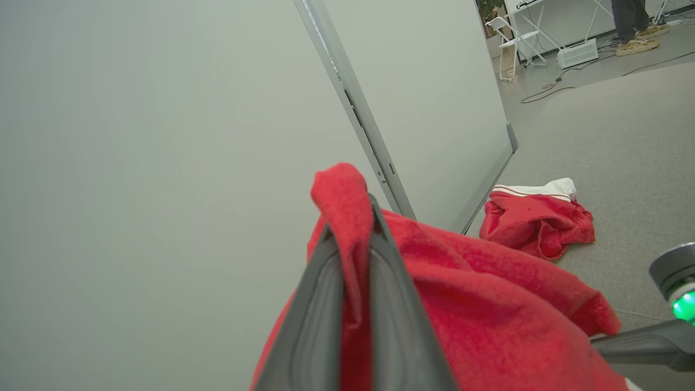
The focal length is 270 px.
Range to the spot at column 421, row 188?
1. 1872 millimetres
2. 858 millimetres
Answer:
2. 858 millimetres
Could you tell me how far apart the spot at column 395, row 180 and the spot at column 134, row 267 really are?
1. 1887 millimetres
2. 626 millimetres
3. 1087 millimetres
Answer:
2. 626 millimetres
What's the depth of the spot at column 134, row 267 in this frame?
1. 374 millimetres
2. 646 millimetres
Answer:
1. 374 millimetres
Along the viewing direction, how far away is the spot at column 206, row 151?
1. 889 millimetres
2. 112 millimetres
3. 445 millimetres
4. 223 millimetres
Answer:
3. 445 millimetres
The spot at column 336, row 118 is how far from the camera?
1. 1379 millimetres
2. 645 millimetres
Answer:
2. 645 millimetres
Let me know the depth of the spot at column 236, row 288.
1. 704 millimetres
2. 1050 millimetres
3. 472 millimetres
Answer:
3. 472 millimetres
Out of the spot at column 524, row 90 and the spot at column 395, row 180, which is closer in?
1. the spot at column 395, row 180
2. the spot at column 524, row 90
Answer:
1. the spot at column 395, row 180
